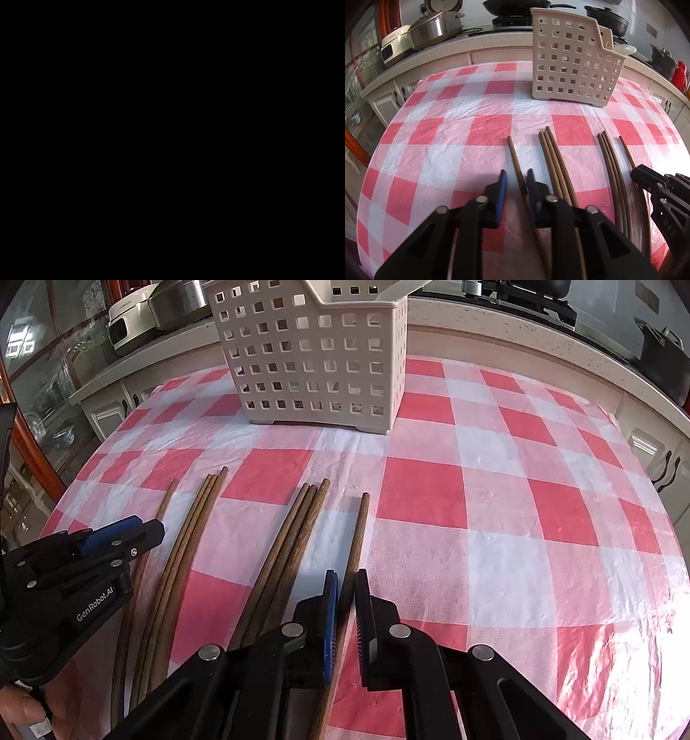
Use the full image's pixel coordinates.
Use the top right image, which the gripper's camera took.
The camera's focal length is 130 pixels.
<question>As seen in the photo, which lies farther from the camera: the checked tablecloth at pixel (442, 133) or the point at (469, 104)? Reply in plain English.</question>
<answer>Of the checked tablecloth at pixel (442, 133) and the point at (469, 104), the camera is farther from the point at (469, 104).</answer>
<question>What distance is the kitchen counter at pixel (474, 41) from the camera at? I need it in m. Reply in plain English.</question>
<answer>The kitchen counter at pixel (474, 41) sits 0.273 meters from the camera.</answer>
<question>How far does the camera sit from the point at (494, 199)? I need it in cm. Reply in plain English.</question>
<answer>Along the camera's viewing axis, the point at (494, 199) is 8.1 centimeters out.</answer>
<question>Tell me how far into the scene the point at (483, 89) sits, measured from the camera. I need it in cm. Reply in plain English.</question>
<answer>In camera coordinates, the point at (483, 89) has a depth of 23.9 centimeters.</answer>
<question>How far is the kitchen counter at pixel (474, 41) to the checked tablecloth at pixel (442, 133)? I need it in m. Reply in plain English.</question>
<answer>The direct distance between the kitchen counter at pixel (474, 41) and the checked tablecloth at pixel (442, 133) works out to 0.282 meters.</answer>
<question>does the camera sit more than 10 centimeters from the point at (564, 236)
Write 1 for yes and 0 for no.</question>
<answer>0</answer>
